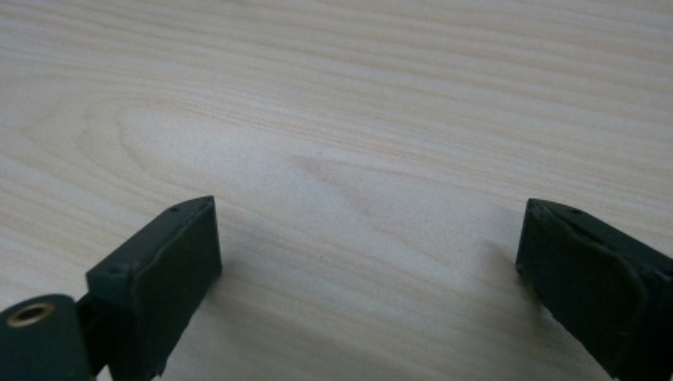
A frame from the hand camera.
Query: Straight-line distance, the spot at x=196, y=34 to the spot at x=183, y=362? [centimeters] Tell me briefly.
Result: Best guess: 13.1 centimeters.
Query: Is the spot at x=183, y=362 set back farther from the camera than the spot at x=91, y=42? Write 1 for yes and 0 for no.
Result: 0
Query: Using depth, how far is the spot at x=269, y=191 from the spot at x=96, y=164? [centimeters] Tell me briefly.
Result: Approximately 6.2 centimeters.
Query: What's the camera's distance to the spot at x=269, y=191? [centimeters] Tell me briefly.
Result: I'd estimate 11.4 centimeters.
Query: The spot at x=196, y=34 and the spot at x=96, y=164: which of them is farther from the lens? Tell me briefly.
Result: My answer is the spot at x=196, y=34.
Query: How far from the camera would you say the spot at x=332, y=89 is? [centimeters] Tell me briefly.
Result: I'd estimate 13.5 centimeters.
